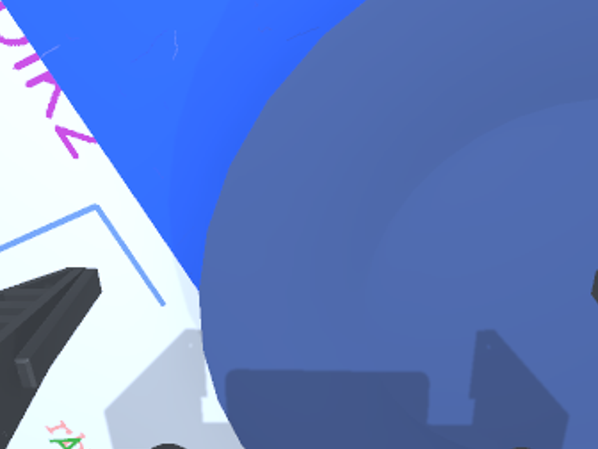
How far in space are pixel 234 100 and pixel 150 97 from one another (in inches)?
0.94

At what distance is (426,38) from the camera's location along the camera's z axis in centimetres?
15.0

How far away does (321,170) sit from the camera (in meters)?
0.168

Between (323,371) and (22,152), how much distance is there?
11.8 centimetres

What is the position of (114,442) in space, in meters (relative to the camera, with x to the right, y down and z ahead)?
(-0.071, 0.085, 0.234)

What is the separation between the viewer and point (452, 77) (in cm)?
15.7

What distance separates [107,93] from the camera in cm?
17.3

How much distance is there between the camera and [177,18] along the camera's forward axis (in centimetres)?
16.4

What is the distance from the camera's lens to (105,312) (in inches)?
8.18

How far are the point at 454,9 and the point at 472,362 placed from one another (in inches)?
4.74

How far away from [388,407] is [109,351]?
102mm

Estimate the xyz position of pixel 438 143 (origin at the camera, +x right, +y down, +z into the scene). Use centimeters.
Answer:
(4.0, -2.3, 17.0)

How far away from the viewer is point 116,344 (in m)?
0.214

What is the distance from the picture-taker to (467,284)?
19.2 cm
